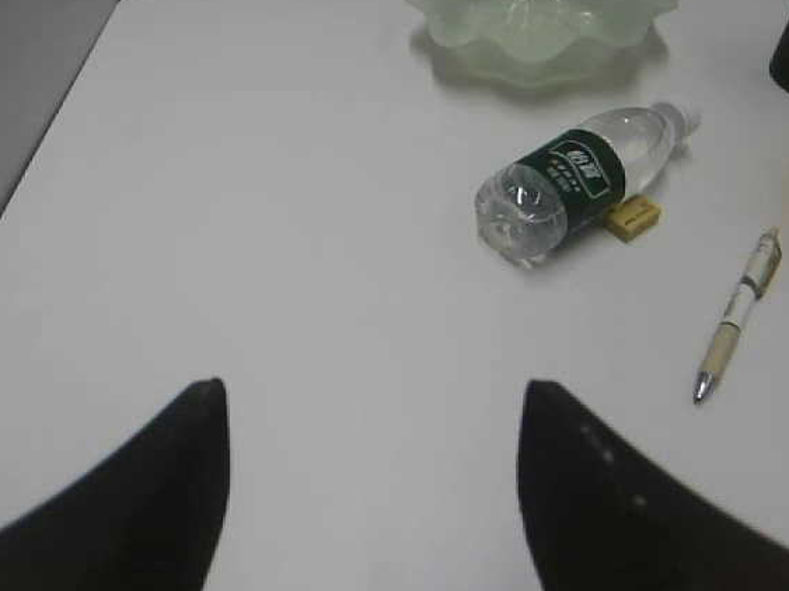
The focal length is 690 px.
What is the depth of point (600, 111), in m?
0.542
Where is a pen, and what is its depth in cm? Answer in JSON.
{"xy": [765, 259], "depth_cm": 42.4}
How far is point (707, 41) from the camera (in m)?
0.595
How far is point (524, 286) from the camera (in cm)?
43.1
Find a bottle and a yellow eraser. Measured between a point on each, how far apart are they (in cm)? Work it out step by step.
Bottle: pixel (606, 158), depth ≈ 42.8 cm
Yellow eraser: pixel (638, 213), depth ≈ 45.1 cm
Gap in the image plane ≈ 4.4 cm
Depth gap = 45.1 - 42.8 = 2.3 cm
Total distance = sqrt(gap in the image plane^2 + depth gap^2) = sqrt(4.4^2 + 2.3^2) = 5.0 cm
